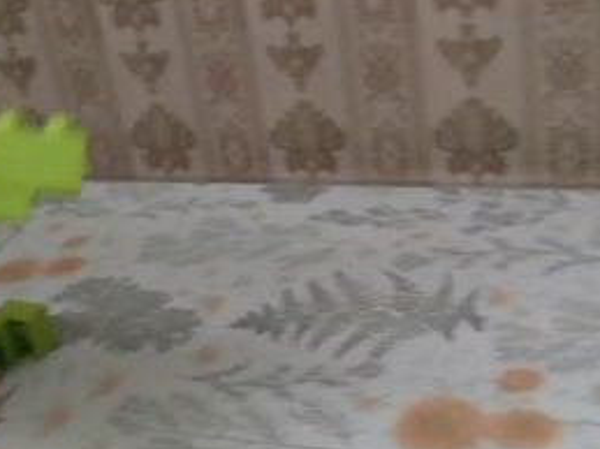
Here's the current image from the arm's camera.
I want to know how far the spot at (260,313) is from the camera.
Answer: approx. 584mm
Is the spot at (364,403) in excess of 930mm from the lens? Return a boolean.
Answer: false
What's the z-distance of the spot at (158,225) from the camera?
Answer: approx. 717mm
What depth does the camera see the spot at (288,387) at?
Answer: approx. 511mm
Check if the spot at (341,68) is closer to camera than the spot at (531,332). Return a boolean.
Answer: false
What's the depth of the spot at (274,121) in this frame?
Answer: approx. 775mm
